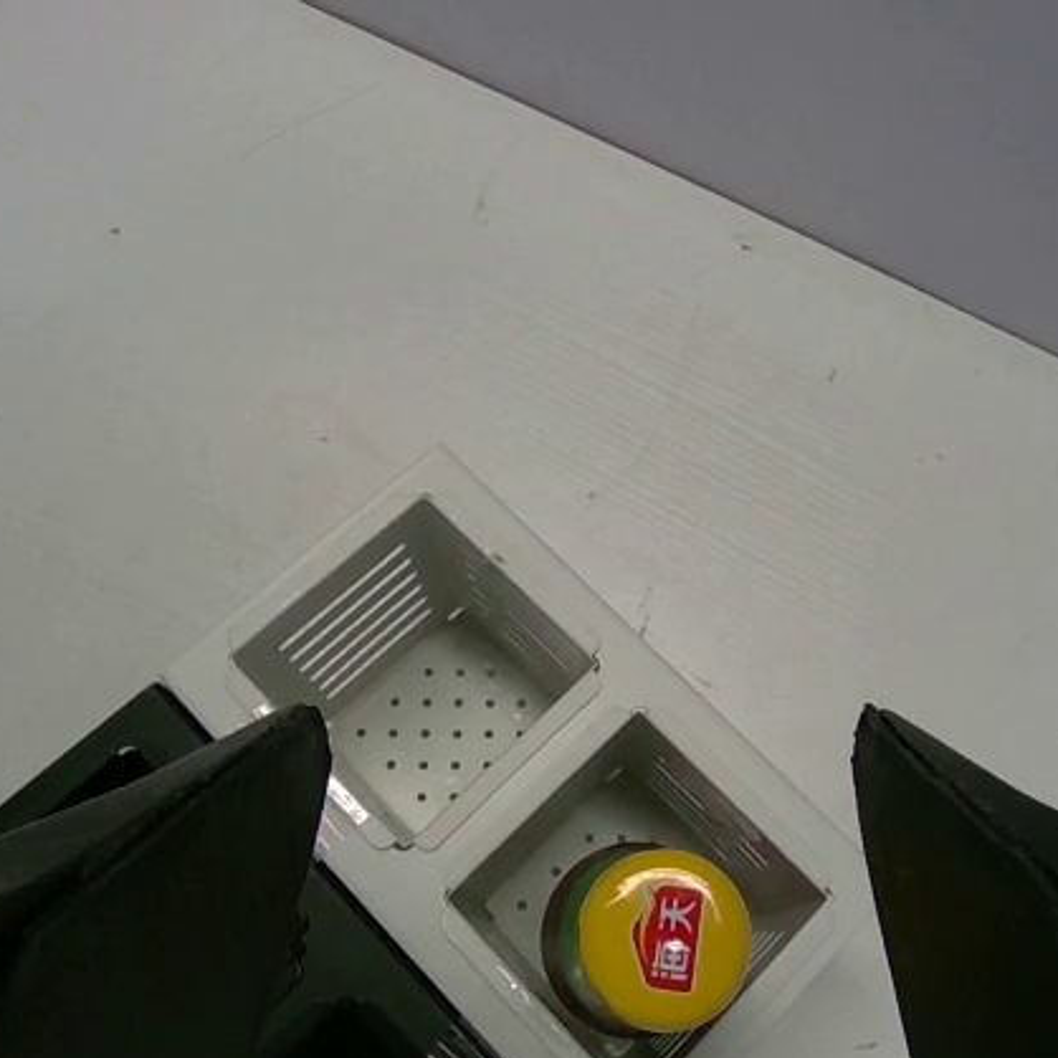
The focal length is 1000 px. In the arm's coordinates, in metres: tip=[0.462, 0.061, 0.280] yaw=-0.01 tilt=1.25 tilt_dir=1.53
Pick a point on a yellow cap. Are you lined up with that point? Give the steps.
Yellow cap: at (666, 937)
Where the gripper would land if it went straight down: (563, 892)
Offset right in the picture ≈ 0.016 m
Offset up in the picture ≈ -0.027 m
Picture right, in the arm's axes = (cos(yaw), sin(yaw)) = (cos(-0.01), sin(-0.01)) = (1.000, -0.010)
Picture up, in the arm's axes = (-sin(yaw), cos(yaw)) = (0.010, 1.000)
Move = offset right × picture right + offset up × picture up = 0.016 × (1.000, -0.010) + (-0.027) × (0.010, 1.000) = (0.016, -0.027) m
Target = tip + move = (0.462, 0.061) + (0.016, -0.027) = (0.478, 0.034) m
Distance to move = √(0.016² + (-0.027)²) = 0.031 m
Lined up (within 0.02 m)? 0.031 ≥ 0.02, so no
